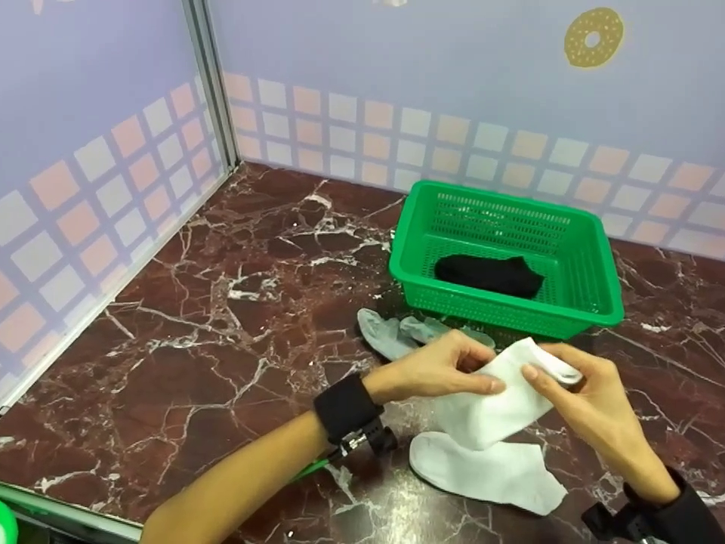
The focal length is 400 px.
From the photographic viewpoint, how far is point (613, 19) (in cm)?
60.5

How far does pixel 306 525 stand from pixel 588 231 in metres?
0.63

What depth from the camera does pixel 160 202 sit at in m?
0.82

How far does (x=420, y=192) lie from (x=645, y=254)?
1.650ft

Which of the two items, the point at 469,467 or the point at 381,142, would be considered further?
the point at 381,142

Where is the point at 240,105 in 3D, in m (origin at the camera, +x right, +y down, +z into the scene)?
(-0.268, -0.367, 0.905)

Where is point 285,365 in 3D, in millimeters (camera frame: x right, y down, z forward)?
(-113, 138, 593)

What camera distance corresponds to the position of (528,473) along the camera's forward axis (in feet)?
1.57

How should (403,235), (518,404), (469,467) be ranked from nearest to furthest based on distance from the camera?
(518,404) < (469,467) < (403,235)

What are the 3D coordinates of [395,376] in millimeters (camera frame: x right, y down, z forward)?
(34, 106, 400)

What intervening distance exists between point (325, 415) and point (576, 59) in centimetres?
69.2

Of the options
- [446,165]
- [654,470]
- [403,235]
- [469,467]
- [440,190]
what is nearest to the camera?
[654,470]

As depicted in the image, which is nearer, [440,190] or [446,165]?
[440,190]

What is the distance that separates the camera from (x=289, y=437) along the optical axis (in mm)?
382

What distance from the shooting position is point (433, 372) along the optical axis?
1.320 feet

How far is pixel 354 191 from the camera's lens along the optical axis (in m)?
0.90

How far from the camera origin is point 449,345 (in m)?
0.42

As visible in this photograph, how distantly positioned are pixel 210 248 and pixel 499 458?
0.59 meters

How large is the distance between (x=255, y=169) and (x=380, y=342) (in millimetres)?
545

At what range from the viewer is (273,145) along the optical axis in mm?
957

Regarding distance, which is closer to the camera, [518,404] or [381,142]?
[518,404]

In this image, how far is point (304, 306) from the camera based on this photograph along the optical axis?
0.67 m

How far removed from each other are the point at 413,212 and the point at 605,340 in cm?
39.4
